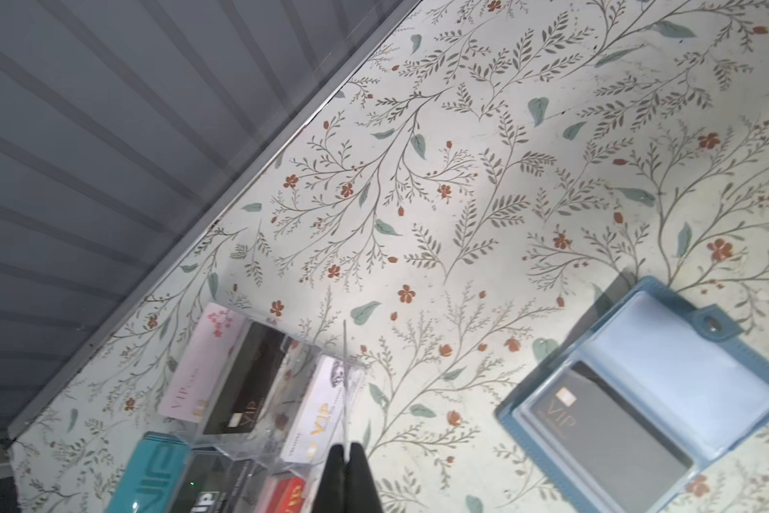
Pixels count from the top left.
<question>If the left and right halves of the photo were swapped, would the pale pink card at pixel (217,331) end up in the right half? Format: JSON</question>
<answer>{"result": "yes"}</answer>
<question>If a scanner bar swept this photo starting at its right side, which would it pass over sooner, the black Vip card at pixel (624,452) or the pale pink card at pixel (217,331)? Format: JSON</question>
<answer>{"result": "the black Vip card"}</answer>
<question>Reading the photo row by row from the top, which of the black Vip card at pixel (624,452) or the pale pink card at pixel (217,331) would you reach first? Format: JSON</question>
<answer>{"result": "the pale pink card"}</answer>
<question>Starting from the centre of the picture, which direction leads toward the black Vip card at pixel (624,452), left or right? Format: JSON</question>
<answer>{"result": "right"}</answer>
